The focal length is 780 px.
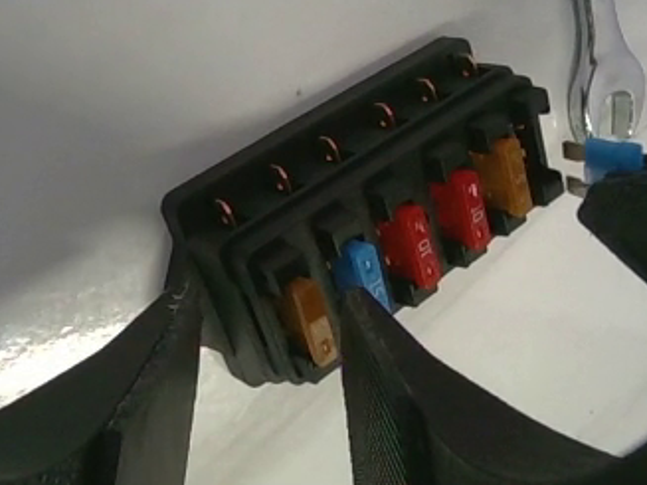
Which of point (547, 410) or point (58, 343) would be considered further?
point (547, 410)

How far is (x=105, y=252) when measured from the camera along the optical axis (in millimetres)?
164

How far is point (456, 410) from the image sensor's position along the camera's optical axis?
90mm

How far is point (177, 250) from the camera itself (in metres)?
0.169

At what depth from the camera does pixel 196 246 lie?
0.162 meters

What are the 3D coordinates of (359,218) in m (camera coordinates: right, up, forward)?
(0.007, 0.005, 0.164)

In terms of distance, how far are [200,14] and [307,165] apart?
1.62 inches

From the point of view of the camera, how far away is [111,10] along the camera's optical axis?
0.499 feet

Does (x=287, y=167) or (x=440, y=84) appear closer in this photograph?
(x=287, y=167)

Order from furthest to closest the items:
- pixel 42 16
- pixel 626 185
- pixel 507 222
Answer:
pixel 507 222, pixel 626 185, pixel 42 16

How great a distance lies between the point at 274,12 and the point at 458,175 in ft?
0.184

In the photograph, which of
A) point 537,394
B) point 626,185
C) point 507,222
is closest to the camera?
point 626,185

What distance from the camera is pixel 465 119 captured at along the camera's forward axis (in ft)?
0.603

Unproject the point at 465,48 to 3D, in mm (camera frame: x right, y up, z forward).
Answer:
(37, 51, 203)

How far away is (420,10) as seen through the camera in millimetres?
203

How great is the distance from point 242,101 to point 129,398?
0.330 ft

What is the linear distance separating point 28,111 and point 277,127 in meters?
0.060

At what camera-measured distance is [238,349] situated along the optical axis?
0.174 meters

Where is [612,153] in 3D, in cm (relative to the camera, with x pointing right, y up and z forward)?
(6.4, 2.0, 17.6)

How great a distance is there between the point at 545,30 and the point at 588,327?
11.2 cm

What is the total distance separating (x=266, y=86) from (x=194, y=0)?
2.6 centimetres

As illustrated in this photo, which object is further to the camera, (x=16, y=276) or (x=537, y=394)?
(x=537, y=394)

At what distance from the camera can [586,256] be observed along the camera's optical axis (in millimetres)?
277
